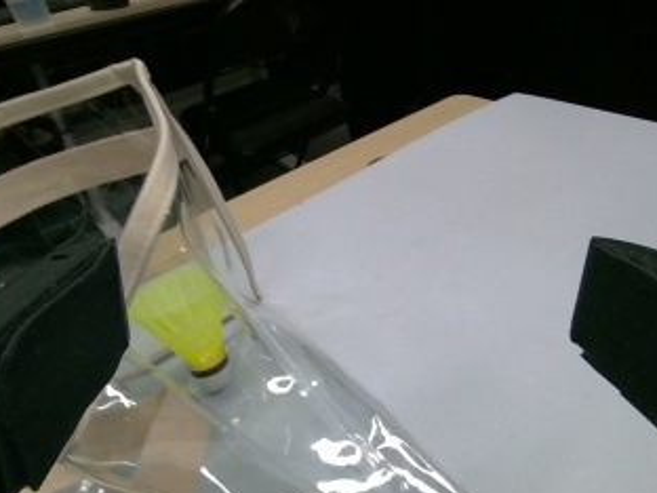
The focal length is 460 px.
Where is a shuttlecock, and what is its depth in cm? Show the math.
Position in the image: (186, 321)
Endpoints: (172, 348), (222, 293)
Size in the image = √((222 − 172)² + (348 − 293)²) = 74 px
Actual size ≈ 4.7 cm
Distance = focal length × actual size / size in the image = 460 × 4.7 / 74 = 29.2 cm
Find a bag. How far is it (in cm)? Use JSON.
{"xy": [293, 420], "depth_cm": 28.3}
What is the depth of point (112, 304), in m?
0.09
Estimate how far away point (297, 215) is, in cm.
47.3
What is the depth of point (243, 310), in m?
0.37
